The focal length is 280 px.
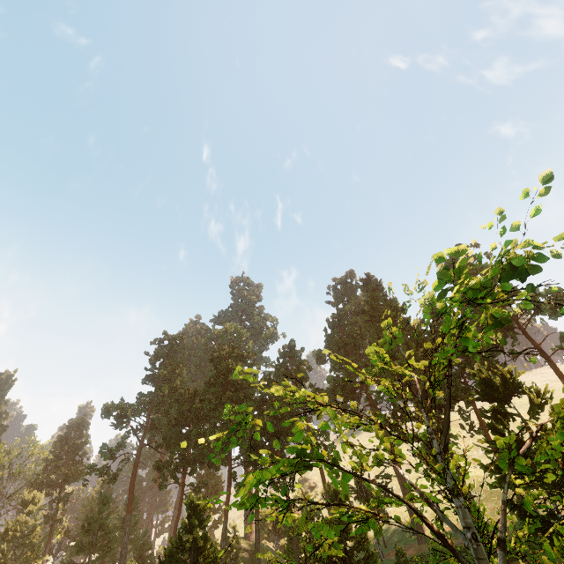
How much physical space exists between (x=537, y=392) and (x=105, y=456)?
164 ft

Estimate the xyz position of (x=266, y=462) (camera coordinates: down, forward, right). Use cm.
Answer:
(444, 694, -38)

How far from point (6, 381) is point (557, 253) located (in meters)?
102

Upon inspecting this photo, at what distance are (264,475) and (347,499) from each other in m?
3.01

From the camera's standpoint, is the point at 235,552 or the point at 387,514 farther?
the point at 235,552

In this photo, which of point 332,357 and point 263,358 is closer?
point 332,357

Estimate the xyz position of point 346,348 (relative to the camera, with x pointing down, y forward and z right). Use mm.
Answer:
(10802, 45781, 10515)

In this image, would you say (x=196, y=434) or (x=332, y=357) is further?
(x=196, y=434)

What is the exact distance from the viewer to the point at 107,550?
38.8 meters

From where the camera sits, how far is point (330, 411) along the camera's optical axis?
7258mm

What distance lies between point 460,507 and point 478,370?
1263cm

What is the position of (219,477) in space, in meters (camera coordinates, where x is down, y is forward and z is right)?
(42.05, 60.75, -13.38)

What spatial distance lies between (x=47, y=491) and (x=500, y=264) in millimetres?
76289

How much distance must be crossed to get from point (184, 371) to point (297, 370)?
66.4 ft

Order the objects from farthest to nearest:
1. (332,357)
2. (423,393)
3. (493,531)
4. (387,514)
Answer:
1. (387,514)
2. (423,393)
3. (493,531)
4. (332,357)

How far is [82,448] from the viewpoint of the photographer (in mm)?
51781

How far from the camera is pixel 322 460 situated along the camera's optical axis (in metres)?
7.09

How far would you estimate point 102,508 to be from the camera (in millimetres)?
40625

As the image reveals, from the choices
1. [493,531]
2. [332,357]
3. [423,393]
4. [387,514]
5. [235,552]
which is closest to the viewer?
[332,357]

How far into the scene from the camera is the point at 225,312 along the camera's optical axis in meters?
72.6

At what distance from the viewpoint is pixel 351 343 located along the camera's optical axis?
44156mm

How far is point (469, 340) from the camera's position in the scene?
303 inches

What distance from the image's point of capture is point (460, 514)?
24.3ft
